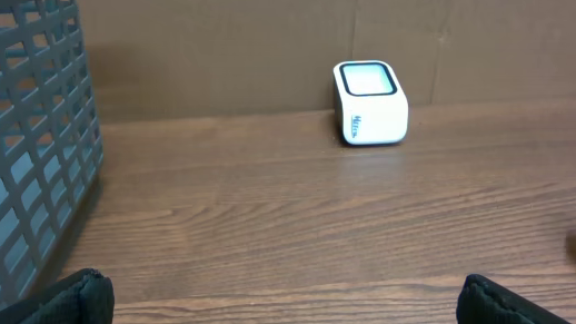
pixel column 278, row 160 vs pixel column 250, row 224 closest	Pixel column 250, row 224.
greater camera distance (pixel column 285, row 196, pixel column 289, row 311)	Pixel column 285, row 196.
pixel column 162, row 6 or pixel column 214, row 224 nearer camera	Pixel column 214, row 224.
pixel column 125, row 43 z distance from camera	56cm.
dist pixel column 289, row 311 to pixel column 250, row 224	11cm.
